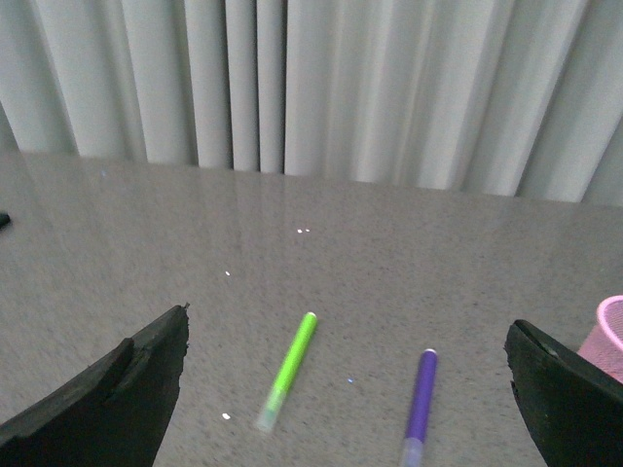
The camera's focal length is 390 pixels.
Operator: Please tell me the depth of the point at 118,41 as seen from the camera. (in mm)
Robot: The point at 118,41 sits about 643 millimetres away.
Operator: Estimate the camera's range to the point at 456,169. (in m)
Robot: 0.679 metres.
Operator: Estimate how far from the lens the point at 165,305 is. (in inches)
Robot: Close to 14.9 inches.
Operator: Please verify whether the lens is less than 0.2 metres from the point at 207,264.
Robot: No.
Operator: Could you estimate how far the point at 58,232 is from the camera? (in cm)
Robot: 45.7 centimetres from the camera.
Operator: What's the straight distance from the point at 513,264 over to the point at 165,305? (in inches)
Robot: Looks like 16.0 inches.
